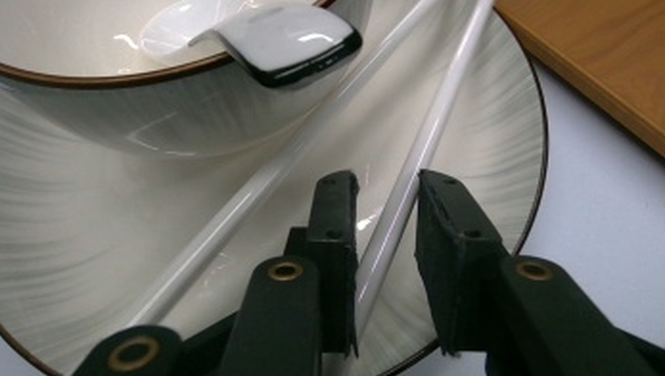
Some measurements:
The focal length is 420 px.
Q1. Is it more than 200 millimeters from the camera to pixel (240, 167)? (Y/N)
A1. N

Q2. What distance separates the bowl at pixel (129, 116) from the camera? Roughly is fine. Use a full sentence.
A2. In camera coordinates, the bowl at pixel (129, 116) has a depth of 89 millimeters.

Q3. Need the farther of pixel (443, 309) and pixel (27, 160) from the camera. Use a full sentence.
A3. Comparing pixel (27, 160) and pixel (443, 309), the more distant object is pixel (27, 160).

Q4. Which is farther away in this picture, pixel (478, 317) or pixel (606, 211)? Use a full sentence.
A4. Of pixel (478, 317) and pixel (606, 211), the one farther from the camera is pixel (606, 211).

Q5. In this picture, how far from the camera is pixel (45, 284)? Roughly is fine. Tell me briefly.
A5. The camera sees pixel (45, 284) at a depth of 120 millimeters.

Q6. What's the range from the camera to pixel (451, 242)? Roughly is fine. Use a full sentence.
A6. From the viewpoint of this photo, pixel (451, 242) is 75 millimeters away.

